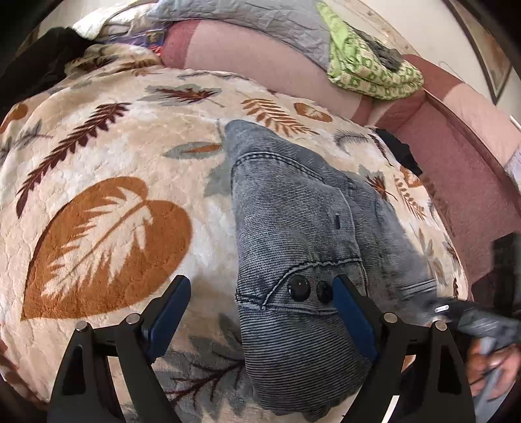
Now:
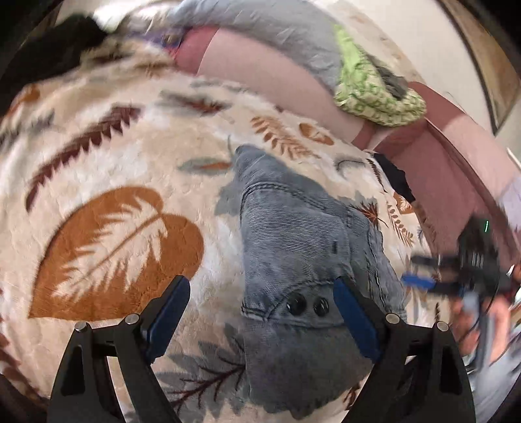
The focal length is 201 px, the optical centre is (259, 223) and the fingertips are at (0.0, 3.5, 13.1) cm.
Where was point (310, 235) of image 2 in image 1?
[309, 208]
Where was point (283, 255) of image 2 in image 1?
[280, 230]
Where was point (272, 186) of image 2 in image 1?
[263, 156]
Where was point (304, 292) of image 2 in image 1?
[306, 273]
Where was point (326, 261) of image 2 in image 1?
[328, 238]
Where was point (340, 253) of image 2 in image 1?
[344, 228]
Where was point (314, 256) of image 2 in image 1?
[314, 232]
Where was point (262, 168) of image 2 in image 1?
[252, 138]
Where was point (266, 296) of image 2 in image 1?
[262, 279]
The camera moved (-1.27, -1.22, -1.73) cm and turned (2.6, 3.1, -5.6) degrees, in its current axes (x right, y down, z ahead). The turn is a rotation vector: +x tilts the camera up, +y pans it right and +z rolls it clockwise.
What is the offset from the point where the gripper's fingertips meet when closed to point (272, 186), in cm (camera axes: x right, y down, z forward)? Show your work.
Match in image 1: (263, 156)
Lens distortion: too large to triangulate
Depth by eye ≈ 16.0 cm
Right of the camera = (x - centre x) * depth / focal length = (272 - 259) * 16.0 / 201 = 1.0 cm
Down from the camera = (y - centre y) * depth / focal length = (186 - 223) * 16.0 / 201 = -2.9 cm
From the fingertips = (right, down, depth) - fingertips = (1.0, -2.9, 16.0) - (0.0, 3.5, 13.1) = (1.0, -6.4, 2.9) cm
Between the fingers? no
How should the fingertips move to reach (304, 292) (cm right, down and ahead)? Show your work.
Match in image 1: (306, 273)
Lens distortion: too large to triangulate
Depth by eye ≈ 11.7 cm
Right of the camera ≈ 2.8 cm
Down from the camera ≈ 4.3 cm
From the fingertips = (right, down, depth) - fingertips = (2.8, 4.3, 11.7) - (0.0, 3.5, 13.1) = (2.8, 0.8, -1.4) cm
Between the fingers? maybe
